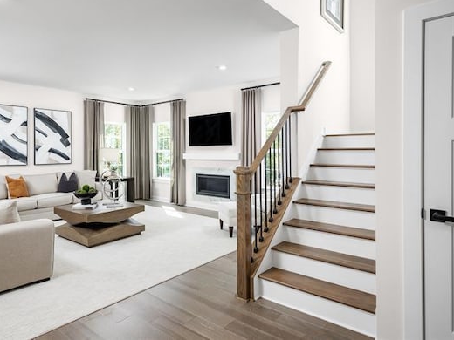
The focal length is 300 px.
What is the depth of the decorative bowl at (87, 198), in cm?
453.9
